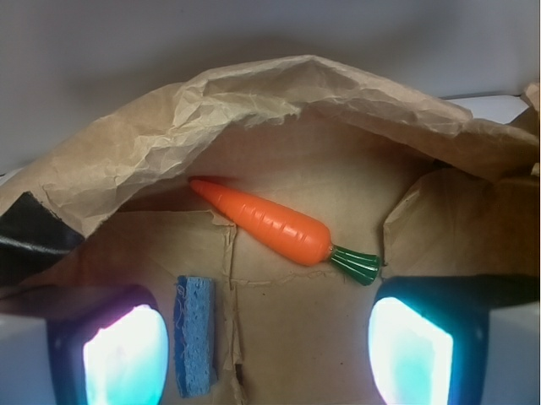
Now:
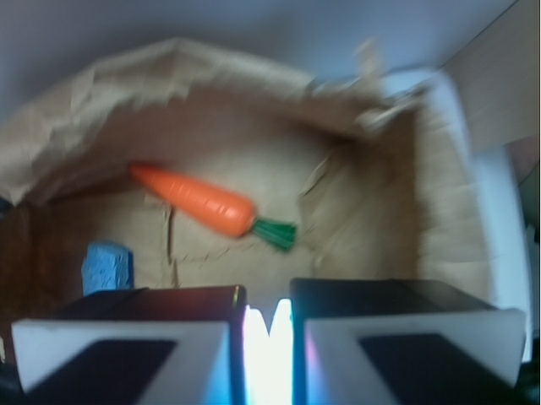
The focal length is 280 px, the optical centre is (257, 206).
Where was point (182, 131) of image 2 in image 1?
[256, 146]
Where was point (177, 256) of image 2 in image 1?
[239, 281]
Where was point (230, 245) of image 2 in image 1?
[297, 272]
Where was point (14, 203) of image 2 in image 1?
[86, 236]
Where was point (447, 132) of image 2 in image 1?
out of view
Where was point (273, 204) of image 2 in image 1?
[346, 231]
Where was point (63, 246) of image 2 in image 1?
[111, 263]
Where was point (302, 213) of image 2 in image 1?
[379, 243]
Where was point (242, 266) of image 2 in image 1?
[308, 297]
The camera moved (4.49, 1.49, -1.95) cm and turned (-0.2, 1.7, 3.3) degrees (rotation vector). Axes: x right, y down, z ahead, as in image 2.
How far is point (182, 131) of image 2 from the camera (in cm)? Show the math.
Match in image 1: (256, 146)
Lens distortion: small
Without the rotation = (256, 146) rotated by (0.2, -1.7, -3.3) degrees = (244, 145)
Parallax in x = 244 - 182 = 62 px
Pixels from centre = 244 - 257 = -13 px
Depth = (focal length · move right - pixels from centre · move ahead) / parallax = (280 · 4.49 - (-13) · (-1.95)) / 62 = (1257.2 - 25.35) / 62 = 1231.85 / 62 = 19.9 cm
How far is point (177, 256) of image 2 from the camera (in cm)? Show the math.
Match in image 1: (239, 281)
Lens distortion: small
Without the rotation = (239, 281) rotated by (0.2, -1.7, -3.3) degrees = (235, 281)
Parallax in x = 235 - 177 = 58 px
Pixels from centre = 235 - 257 = -22 px
Depth = (focal length · move right - pixels from centre · move ahead) / parallax = (280 · 4.49 - (-22) · (-1.95)) / 58 = (1257.2 - 42.9) / 58 = 1214.3 / 58 = 20.9 cm
